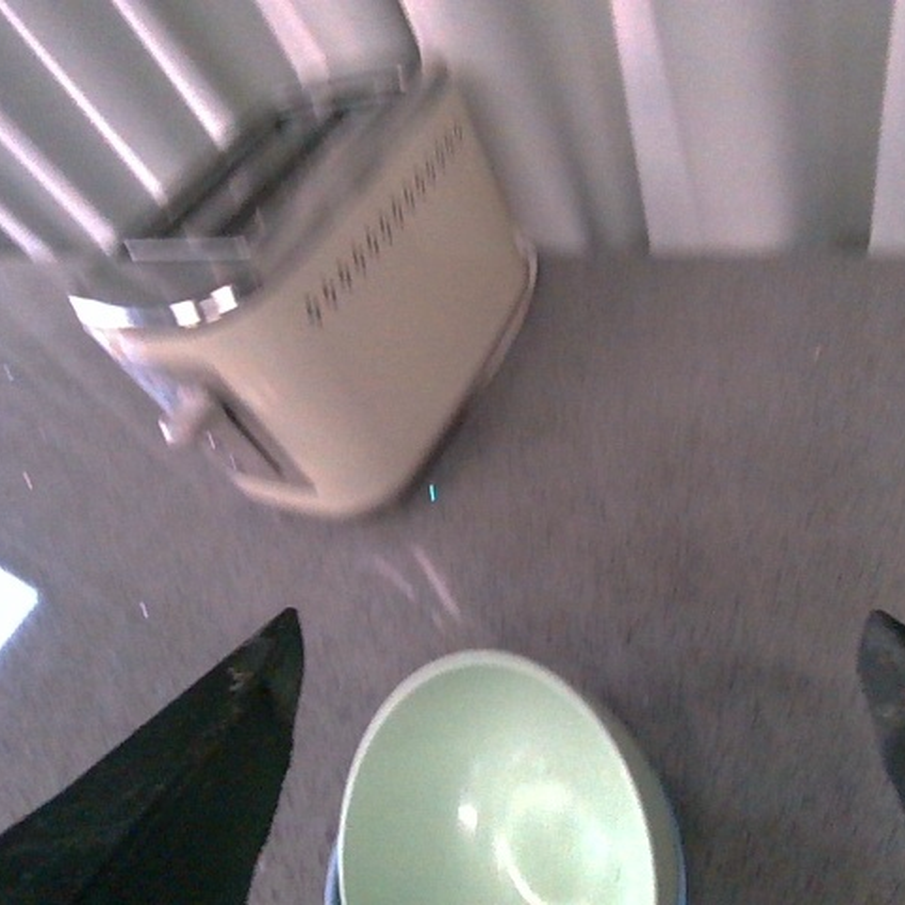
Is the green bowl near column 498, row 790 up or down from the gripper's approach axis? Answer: down
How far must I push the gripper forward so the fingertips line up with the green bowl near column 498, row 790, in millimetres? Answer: 128 millimetres
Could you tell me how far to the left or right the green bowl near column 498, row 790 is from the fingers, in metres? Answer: left by 0.012 metres
